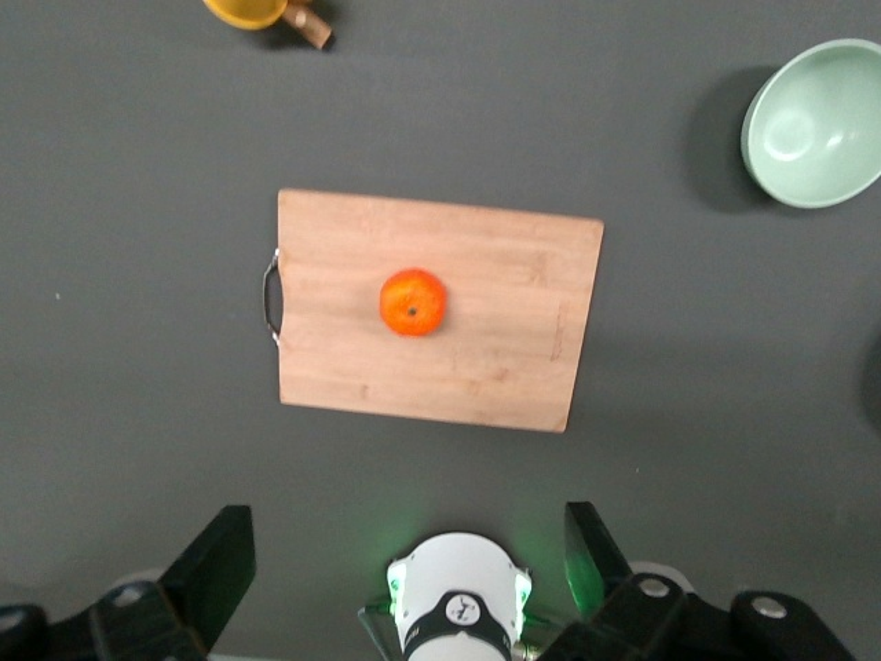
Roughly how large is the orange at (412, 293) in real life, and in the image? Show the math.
Real size: about 6.9 cm
Opposite edges: (412, 267), (412, 336)
Size in the image = 336 - 267 = 69 px
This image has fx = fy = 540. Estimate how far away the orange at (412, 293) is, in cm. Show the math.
Depth = focal length * real size / size in the image = 540 * 6.9 / 69 = 54.0 cm
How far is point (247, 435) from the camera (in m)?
0.640
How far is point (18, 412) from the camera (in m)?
0.641
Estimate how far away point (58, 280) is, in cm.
58.7
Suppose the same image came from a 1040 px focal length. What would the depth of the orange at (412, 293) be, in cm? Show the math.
Depth = focal length * real size / size in the image = 1040 * 6.9 / 69 = 104.0 cm
